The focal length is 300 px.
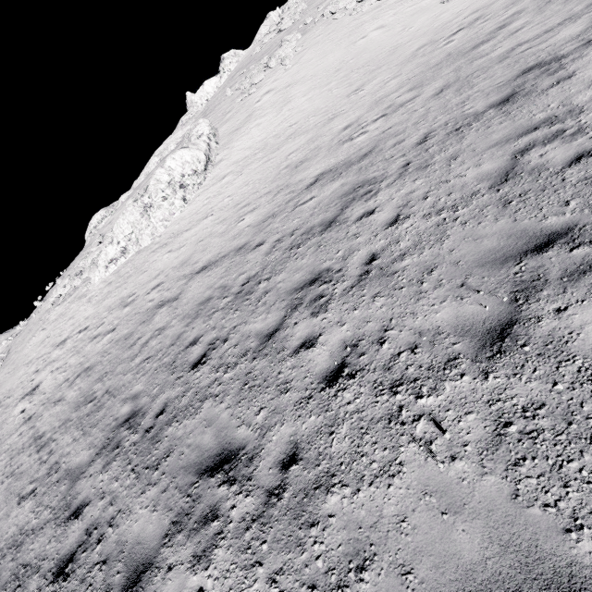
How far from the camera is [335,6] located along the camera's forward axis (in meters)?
26.7

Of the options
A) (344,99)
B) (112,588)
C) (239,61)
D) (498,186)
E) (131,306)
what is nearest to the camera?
(112,588)

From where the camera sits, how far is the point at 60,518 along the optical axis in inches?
246

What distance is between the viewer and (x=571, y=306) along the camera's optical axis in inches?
133

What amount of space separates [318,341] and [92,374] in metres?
10.5

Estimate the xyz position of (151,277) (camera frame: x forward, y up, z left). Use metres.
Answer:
(15.50, 0.99, 7.58)

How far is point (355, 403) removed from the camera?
406 centimetres

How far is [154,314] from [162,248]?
6.89m

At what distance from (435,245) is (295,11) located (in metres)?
42.3

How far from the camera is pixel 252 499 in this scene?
391cm

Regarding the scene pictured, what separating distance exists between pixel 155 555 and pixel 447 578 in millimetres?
3895

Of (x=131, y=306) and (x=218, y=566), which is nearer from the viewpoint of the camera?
(x=218, y=566)

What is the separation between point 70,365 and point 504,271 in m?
17.0

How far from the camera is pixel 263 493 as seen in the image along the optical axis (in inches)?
153

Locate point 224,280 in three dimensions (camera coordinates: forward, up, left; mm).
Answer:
(10062, 519, 2437)

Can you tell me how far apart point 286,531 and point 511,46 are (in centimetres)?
1624

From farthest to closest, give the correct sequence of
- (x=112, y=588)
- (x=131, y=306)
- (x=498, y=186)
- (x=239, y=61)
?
(x=239, y=61) > (x=131, y=306) > (x=498, y=186) > (x=112, y=588)

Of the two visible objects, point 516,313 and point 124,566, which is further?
point 124,566

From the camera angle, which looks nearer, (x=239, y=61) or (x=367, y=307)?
(x=367, y=307)

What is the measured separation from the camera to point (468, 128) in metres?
8.18

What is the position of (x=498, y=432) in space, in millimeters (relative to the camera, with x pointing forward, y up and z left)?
(2941, -1356, -2008)

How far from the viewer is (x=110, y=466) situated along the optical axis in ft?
21.2

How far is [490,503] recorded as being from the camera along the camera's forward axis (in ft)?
8.52
